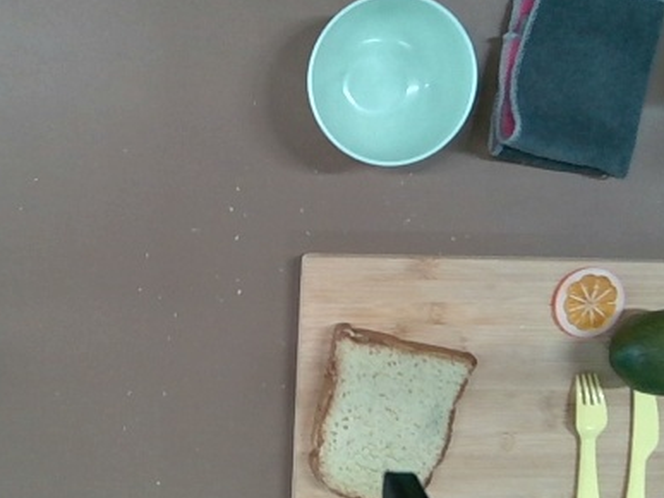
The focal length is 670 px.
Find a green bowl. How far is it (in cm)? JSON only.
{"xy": [393, 60], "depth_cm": 49.9}
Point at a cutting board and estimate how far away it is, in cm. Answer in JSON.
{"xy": [503, 474], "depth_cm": 56.4}
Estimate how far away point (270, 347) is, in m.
0.554
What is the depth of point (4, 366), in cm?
55.4
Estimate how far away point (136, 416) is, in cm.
56.3
